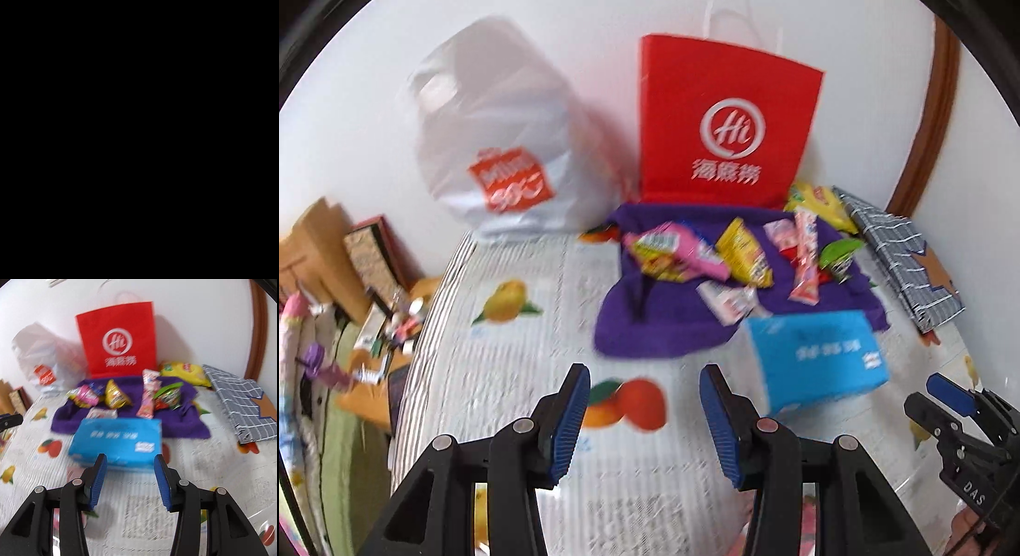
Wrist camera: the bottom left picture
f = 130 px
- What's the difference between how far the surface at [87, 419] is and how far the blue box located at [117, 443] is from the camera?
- Approx. 0.044 m
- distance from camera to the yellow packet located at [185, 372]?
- Approx. 0.412 m
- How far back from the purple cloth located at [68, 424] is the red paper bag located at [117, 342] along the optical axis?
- Approx. 0.063 m
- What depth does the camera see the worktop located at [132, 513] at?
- Approx. 0.168 m
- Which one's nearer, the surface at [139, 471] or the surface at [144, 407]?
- The surface at [139, 471]
